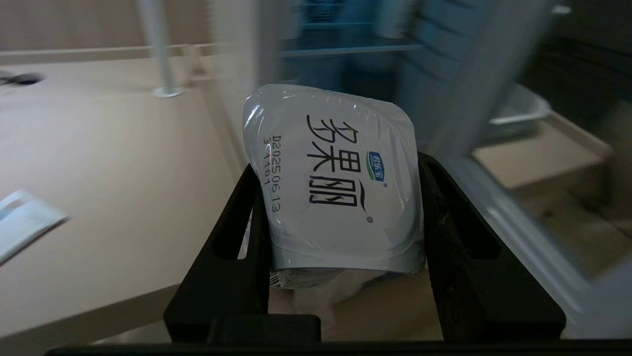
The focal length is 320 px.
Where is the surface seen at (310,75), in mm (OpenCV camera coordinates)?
(-13, -214, 661)

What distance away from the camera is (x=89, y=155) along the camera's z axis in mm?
553

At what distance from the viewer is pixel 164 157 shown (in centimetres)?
57.2

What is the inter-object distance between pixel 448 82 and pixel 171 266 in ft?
1.693

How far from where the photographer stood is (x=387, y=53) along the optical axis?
59.1cm

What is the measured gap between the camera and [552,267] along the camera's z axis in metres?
0.419

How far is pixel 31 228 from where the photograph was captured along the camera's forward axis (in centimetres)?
42.9

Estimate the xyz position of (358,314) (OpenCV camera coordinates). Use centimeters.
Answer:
(12.0, 39.0, 92.9)

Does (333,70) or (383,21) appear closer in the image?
(383,21)

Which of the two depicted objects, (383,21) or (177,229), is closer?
(177,229)

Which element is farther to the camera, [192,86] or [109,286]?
[192,86]

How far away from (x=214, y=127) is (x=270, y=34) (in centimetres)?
34.8

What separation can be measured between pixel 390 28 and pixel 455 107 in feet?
0.579

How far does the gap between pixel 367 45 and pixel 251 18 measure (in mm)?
292

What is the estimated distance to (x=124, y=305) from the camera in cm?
39.1

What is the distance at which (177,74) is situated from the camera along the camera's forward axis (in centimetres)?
78.5

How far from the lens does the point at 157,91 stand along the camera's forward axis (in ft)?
2.369
